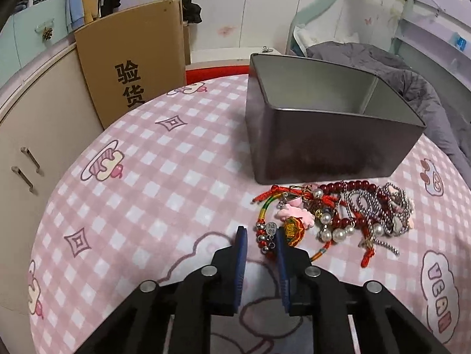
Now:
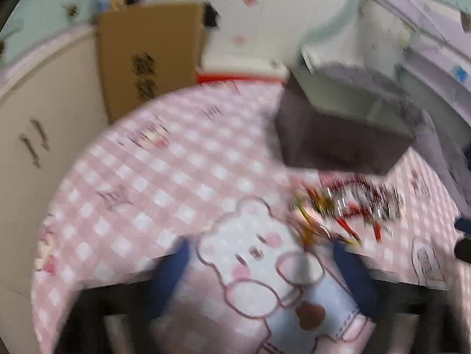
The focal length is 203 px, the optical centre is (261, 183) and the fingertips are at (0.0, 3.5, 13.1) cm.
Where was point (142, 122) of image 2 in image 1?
[102, 149]
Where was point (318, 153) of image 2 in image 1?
[297, 160]
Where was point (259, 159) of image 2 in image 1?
[223, 177]
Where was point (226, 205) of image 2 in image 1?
[183, 245]
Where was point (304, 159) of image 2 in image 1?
[277, 170]
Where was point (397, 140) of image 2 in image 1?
[405, 131]
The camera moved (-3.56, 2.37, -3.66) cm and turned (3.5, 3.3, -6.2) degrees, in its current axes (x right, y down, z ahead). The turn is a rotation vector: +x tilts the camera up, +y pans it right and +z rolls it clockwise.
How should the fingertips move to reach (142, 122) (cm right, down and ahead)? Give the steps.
Same point in image 1: (102, 149)
Lens distortion: too large to triangulate
Estimated depth ≈ 18.5 cm
Right of the camera ≈ -12.8 cm
Down from the camera ≈ -6.5 cm
Offset = (right, down, depth) − fingertips = (-12.8, -6.5, 18.5) − (0.0, 3.5, 13.1) = (-12.8, -10.0, 5.4) cm
Between the fingers? no
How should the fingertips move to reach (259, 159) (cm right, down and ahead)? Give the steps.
Same point in image 1: (223, 177)
Lens distortion: small
With the camera's turn undone = (223, 177) rotated by (-3.5, -3.3, 6.2) degrees = (211, 185)
Shift in x = 211 − 259 = -48 px
Pixels from centre = 211 − 261 = -50 px
Depth = (focal length × move right − pixels from centre × move ahead) / shift = (203 × (-3.56) − (-50) × (-3.66)) / (-48) = (-722.68 − 183) / (-48) = -905.68 / (-48) = 18.9 cm
Right of the camera = (x − centre x) × depth / focal length = (259 − 261) × 18.9 / 203 = -0.2 cm
Down from the camera = (y − centre y) × depth / focal length = (159 − 183) × 18.9 / 203 = -2.2 cm
Offset = (right, down, depth) − fingertips = (-0.2, -2.2, 18.9) − (0.0, 3.5, 13.1) = (-0.2, -5.7, 5.8) cm
Between the fingers? no
